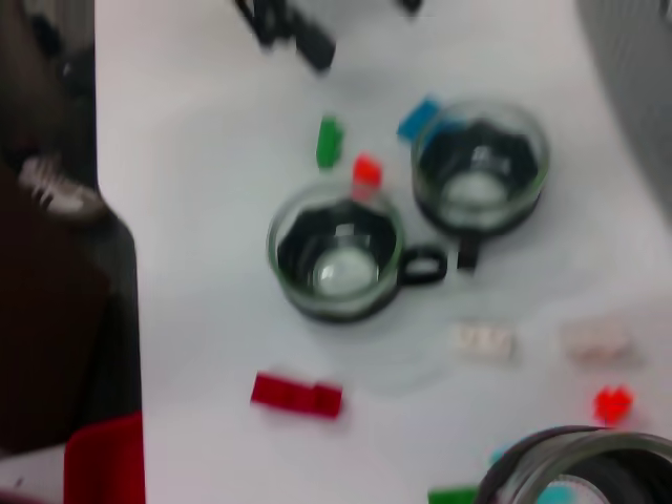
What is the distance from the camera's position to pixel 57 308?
108.9cm

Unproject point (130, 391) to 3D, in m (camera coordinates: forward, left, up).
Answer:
(1.176, 0.389, -0.249)

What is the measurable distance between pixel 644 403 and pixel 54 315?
98.5 cm

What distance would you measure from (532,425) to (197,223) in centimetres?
24.7

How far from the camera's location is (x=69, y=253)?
1120 mm

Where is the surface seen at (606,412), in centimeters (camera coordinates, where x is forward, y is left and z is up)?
(33.6, -13.8, -8.2)

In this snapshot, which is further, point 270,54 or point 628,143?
point 270,54

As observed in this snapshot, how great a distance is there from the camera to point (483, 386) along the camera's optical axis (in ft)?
1.172

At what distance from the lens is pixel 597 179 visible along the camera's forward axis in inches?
15.93

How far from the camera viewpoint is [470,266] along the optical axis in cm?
38.7

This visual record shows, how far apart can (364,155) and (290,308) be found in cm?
12.0

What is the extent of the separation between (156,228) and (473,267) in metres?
0.213

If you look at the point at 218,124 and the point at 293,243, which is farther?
the point at 218,124

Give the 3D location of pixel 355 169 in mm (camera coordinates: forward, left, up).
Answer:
(429, -9, 58)

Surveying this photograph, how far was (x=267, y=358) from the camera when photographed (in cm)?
38.3

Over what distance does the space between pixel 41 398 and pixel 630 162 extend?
995 mm

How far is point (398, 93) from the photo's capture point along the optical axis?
45.7 cm

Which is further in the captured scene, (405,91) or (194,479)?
(405,91)

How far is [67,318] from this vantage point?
1119 mm

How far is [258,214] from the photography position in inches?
16.87

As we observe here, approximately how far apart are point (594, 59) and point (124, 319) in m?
1.046
